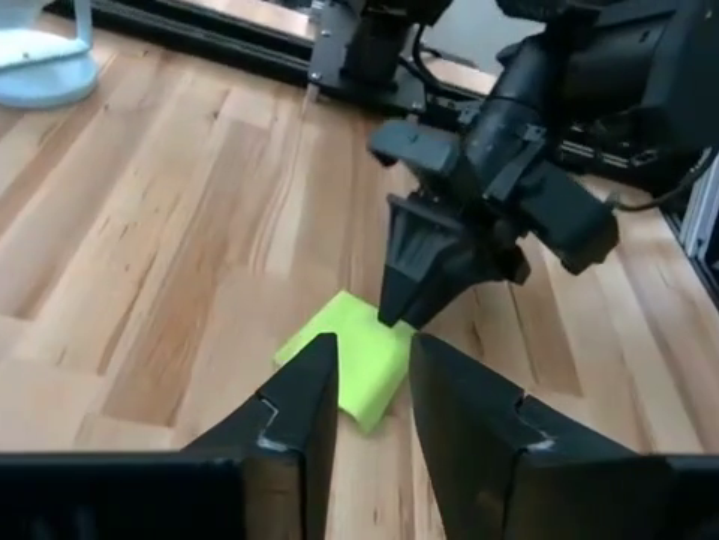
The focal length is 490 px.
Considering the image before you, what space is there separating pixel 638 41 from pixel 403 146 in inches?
5.33

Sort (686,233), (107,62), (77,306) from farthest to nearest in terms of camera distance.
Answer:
(686,233) > (107,62) > (77,306)

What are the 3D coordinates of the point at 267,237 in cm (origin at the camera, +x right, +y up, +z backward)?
(-6.8, 2.4, -35.6)

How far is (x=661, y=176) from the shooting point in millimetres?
564

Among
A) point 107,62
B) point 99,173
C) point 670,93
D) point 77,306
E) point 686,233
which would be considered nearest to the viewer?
point 670,93

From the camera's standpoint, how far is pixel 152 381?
260 millimetres

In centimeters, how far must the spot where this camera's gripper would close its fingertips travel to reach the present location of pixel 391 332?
20.9

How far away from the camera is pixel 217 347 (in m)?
0.29

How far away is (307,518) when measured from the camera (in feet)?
0.22

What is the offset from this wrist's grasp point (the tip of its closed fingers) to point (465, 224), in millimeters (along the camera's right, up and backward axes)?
(56, 47, -179)

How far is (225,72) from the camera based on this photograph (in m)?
0.48

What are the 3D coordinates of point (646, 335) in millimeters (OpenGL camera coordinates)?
(241, -55, -415)

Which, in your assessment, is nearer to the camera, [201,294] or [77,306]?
[77,306]

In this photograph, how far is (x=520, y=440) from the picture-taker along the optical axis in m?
0.06

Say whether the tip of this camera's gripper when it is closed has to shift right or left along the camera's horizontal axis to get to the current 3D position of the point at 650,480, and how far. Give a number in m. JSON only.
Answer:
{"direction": "right", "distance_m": 0.017}

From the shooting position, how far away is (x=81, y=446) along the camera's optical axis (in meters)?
0.23

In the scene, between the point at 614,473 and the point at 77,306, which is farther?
the point at 77,306

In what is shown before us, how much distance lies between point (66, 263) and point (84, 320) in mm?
45

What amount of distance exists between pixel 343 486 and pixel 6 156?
0.32 m

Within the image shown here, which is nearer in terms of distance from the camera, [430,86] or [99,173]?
[99,173]

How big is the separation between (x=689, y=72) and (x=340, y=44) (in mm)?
369

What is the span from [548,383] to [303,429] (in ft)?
1.06

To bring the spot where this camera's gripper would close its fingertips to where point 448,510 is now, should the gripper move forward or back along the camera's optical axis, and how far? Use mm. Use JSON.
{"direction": "back", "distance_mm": 27}

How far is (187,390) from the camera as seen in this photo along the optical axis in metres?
0.26

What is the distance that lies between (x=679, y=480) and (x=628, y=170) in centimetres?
61.9

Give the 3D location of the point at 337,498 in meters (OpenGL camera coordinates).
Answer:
(-0.012, -0.120, -0.252)

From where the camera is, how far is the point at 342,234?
382 mm
